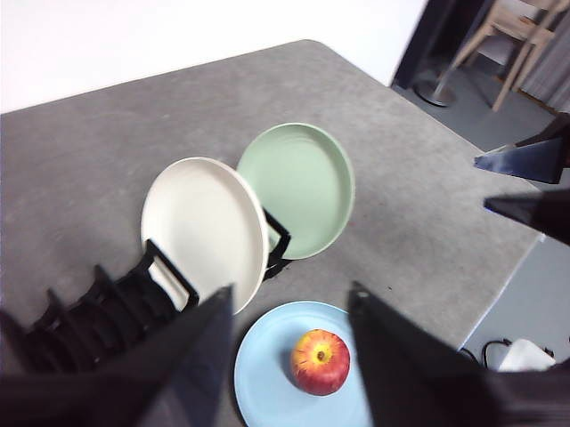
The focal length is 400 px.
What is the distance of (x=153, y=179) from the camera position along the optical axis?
688 millimetres

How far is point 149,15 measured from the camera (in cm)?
78.4

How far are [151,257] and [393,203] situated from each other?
1.504 ft

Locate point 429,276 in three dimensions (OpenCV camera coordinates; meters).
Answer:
(0.230, 0.104, 0.677)

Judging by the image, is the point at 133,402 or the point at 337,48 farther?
the point at 337,48

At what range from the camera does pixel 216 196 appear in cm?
50.6

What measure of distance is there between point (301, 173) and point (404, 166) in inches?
13.31

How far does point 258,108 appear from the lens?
0.888 m

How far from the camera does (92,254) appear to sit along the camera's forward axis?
22.37 inches

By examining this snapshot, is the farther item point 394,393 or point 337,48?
point 337,48

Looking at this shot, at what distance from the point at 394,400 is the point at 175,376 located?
49 millimetres

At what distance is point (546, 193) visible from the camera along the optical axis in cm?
29.3

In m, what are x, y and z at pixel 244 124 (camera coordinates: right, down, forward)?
(-0.098, -0.188, 0.842)

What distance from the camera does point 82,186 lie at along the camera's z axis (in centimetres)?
64.5

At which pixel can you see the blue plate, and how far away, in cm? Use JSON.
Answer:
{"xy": [266, 373], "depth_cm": 50.4}

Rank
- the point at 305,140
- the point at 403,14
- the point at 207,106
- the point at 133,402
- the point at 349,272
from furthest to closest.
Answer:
the point at 403,14 → the point at 207,106 → the point at 349,272 → the point at 305,140 → the point at 133,402

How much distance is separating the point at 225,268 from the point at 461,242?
1.524 feet

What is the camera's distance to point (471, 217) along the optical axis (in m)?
0.799

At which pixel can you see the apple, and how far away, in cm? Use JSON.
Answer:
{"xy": [319, 362], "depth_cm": 46.8}
